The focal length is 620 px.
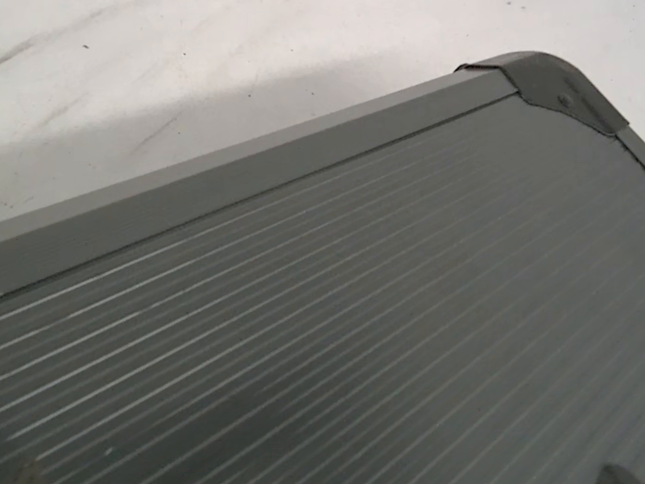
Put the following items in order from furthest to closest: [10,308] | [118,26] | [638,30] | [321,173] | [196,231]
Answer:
[638,30], [118,26], [321,173], [196,231], [10,308]

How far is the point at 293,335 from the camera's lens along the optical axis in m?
0.125

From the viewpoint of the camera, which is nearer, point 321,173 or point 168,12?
point 321,173

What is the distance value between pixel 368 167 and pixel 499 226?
0.038 meters

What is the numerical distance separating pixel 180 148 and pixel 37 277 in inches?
6.47

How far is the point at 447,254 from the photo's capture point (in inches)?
6.04

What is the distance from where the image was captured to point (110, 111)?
0.261 metres

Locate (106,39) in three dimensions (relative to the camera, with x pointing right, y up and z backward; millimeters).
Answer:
(-102, 90, -279)

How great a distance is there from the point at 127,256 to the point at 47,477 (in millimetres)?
37

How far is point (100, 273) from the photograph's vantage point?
11.4cm

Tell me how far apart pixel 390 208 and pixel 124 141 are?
0.148 m

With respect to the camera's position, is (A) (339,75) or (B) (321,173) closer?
(B) (321,173)

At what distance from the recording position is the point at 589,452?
0.467 ft

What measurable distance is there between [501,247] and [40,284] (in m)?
0.109

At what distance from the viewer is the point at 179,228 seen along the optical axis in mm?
126

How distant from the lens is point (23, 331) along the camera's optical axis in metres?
0.105

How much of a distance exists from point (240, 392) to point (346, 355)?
0.077 feet

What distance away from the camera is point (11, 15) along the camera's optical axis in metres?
0.263

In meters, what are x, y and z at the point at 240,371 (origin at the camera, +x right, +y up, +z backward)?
(-0.015, -0.021, -0.117)

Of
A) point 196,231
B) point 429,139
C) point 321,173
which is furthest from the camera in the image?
point 429,139

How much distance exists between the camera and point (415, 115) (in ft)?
0.575

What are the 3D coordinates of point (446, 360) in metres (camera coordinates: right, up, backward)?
(0.026, -0.022, -0.138)

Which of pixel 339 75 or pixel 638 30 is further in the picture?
pixel 638 30
